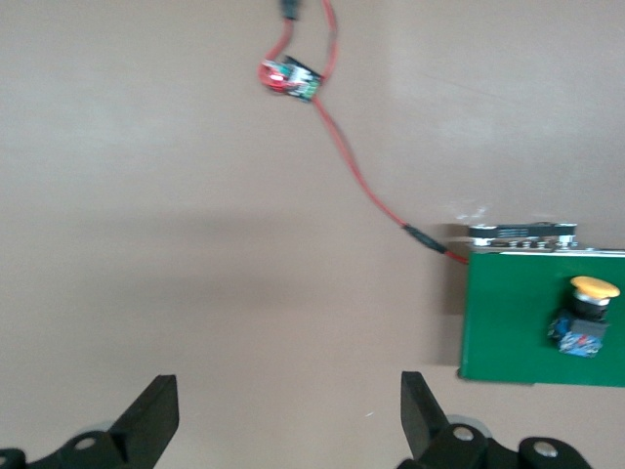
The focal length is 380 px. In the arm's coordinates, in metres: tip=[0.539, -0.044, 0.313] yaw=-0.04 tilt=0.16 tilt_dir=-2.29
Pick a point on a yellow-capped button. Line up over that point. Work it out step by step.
Yellow-capped button: pixel (598, 288)
Going straight down, the gripper lands at: (332, 234)
Offset right in the image: about 0.272 m
Offset up in the image: about -0.038 m
Image right, in the arm's axes = (cos(yaw), sin(yaw)) = (cos(-0.04), sin(-0.04)) = (0.999, -0.040)
Image up, in the arm's axes = (-sin(yaw), cos(yaw)) = (0.040, 0.999)
Move = offset right * image right + offset up * image up = 0.272 * (0.999, -0.040) + (-0.038) * (0.040, 0.999) = (0.270, -0.049) m
Target = tip + move = (0.539, -0.044) + (0.270, -0.049) = (0.809, -0.093) m
Distance to move = sqrt(0.270^2 + (-0.049)^2) = 0.274 m
Lined up before the move (within 0.02 m)? 0.274 >= 0.02, so no
